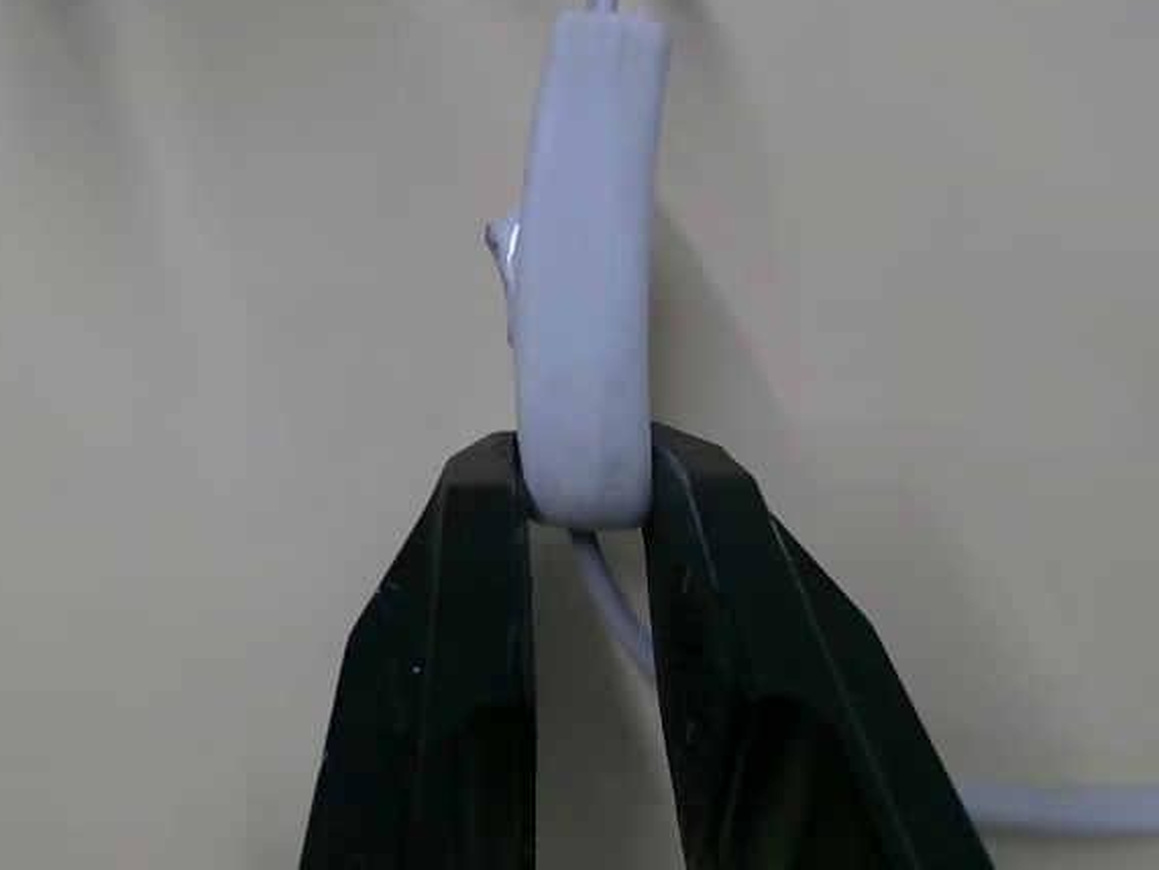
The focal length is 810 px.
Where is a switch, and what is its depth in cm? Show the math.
Location: (585, 257)
Opposite edges: (563, 524), (582, 13)
Apparent size = √((582 - 563)² + (524 - 13)²) = 511 px
Physical size ≈ 5.6 cm
Depth = focal length × physical size / apparent size = 810 × 5.6 / 511 = 8.9 cm
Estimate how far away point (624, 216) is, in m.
0.084
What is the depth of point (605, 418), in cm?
8.2
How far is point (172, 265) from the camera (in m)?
0.141
